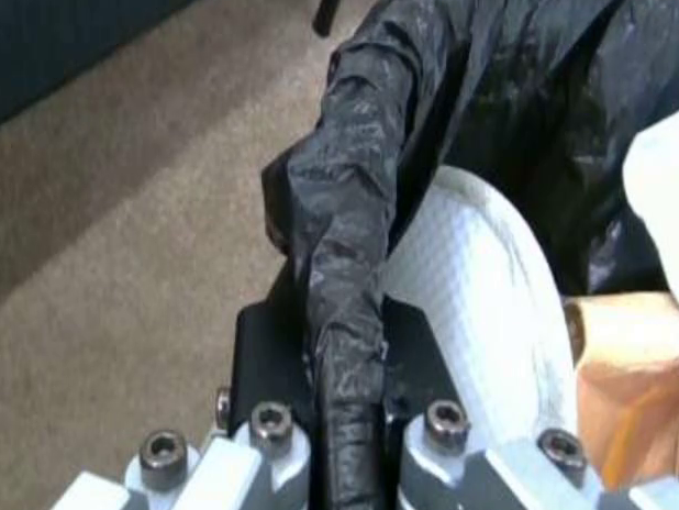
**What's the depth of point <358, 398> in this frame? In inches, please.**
4.1 inches.

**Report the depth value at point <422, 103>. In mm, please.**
155 millimeters.

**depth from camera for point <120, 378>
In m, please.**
0.463 meters.

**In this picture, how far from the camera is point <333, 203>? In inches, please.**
4.9 inches.

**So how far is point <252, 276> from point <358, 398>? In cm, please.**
46.6 centimeters.

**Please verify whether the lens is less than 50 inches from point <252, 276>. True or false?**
True.

